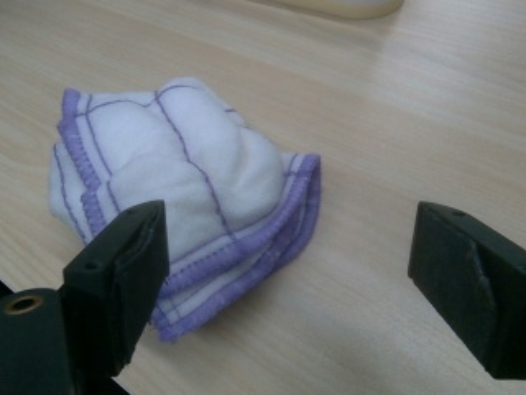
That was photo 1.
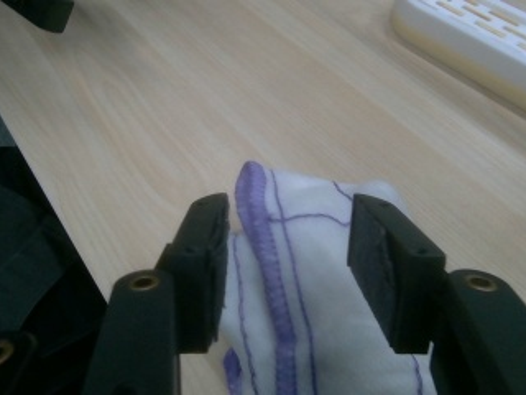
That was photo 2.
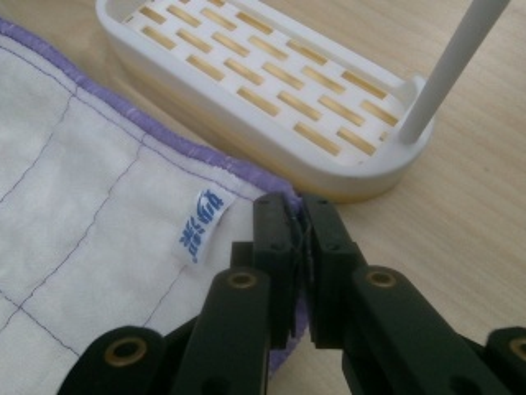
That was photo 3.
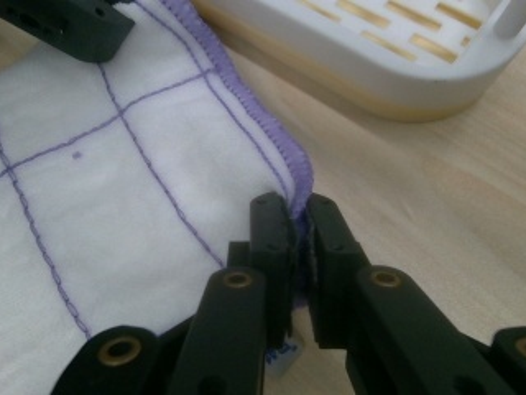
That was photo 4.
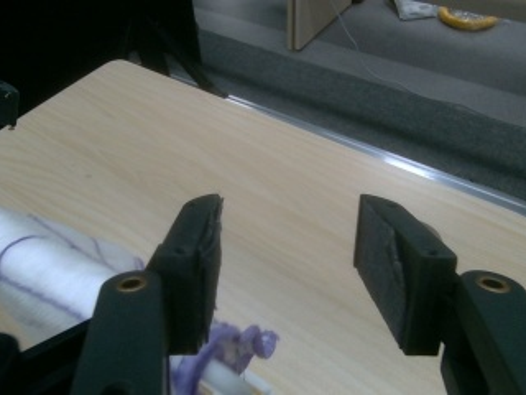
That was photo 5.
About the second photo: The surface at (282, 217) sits 0.171 metres from the camera.
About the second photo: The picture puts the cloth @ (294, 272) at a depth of 0.157 metres.
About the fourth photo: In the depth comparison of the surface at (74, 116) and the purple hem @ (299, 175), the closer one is the purple hem @ (299, 175).
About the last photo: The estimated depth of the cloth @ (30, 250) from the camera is 0.137 metres.
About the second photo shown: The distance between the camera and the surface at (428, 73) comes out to 0.239 metres.
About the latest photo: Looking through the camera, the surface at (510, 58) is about 1.551 metres away.
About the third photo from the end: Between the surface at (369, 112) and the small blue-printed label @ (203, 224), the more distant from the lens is the surface at (369, 112).
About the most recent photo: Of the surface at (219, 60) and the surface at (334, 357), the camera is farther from the surface at (219, 60).
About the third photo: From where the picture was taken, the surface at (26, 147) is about 0.159 metres away.
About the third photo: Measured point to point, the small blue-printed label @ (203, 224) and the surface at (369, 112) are 0.086 metres apart.
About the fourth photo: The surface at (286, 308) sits 0.076 metres from the camera.
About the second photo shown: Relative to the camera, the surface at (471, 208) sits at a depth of 0.190 metres.
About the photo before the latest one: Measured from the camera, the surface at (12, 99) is 0.145 metres away.
